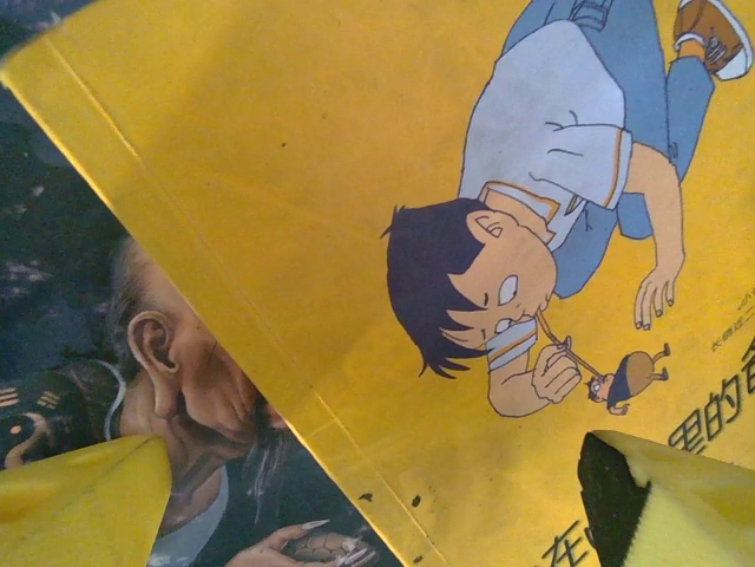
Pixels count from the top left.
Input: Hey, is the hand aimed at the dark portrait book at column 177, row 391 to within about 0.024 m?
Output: no
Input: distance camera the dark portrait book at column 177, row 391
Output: Roughly 0.091 m.
